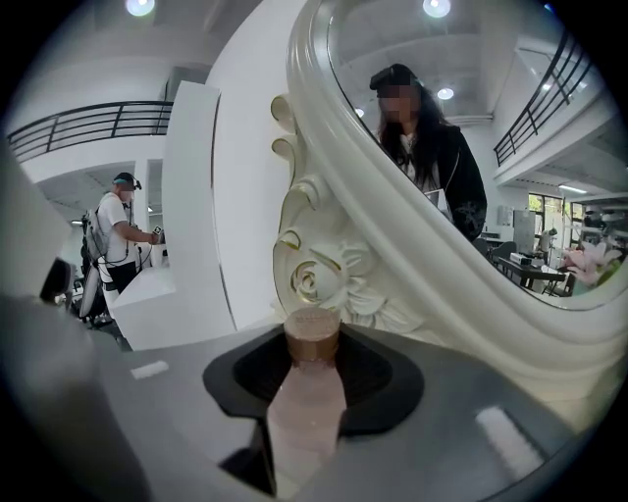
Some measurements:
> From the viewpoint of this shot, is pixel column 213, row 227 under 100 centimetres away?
Yes
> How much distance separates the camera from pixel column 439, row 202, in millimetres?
The camera is 82 millimetres from pixel column 439, row 202.
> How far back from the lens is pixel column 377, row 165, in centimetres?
I'd estimate 8.5 centimetres.
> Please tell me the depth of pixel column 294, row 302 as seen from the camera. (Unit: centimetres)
Somewhere near 17.3 centimetres.
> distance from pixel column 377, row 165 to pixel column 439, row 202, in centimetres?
I get 5.1 centimetres.
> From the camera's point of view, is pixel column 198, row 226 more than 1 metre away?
No
